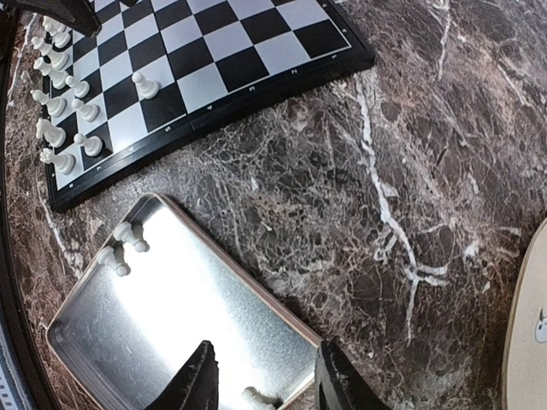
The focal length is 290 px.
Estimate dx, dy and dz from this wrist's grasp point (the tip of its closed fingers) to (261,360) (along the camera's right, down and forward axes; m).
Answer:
(-0.003, 0.049, 0.081)

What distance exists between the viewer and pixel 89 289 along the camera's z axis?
7.81 inches

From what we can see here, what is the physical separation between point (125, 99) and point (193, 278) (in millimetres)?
148

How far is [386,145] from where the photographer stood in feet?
0.614

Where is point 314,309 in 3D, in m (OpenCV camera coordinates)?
(0.032, 0.066, 0.177)

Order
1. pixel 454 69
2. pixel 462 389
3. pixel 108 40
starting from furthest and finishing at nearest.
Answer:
pixel 108 40 → pixel 454 69 → pixel 462 389

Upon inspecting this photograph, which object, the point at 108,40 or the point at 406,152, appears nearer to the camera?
the point at 406,152

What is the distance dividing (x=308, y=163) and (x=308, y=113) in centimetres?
3.8

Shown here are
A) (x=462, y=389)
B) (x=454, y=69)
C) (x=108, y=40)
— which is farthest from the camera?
(x=108, y=40)

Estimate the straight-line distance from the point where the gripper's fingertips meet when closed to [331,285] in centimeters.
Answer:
9.4

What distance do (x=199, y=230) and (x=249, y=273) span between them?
4.3 centimetres

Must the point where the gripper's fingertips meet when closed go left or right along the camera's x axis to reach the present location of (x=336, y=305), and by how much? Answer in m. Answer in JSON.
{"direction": "right", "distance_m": 0.045}

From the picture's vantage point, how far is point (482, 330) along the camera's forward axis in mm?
156

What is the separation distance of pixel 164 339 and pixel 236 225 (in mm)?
98

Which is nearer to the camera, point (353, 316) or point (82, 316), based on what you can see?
point (353, 316)

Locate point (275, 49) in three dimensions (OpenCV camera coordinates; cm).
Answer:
(0.7, -11.3, 19.2)

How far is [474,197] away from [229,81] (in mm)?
194

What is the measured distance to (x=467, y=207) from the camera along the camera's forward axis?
6.78 inches

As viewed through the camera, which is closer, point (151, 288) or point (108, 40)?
point (151, 288)

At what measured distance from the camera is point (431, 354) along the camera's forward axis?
160 mm

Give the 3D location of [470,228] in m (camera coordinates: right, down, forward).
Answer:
(0.143, 0.016, 0.170)

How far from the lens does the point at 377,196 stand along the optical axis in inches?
7.20

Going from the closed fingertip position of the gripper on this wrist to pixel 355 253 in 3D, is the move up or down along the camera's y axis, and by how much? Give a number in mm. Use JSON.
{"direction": "up", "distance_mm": 22}

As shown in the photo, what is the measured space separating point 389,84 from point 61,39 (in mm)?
324

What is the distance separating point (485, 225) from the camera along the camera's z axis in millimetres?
168

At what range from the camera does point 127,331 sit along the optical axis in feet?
0.621

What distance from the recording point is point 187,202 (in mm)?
200
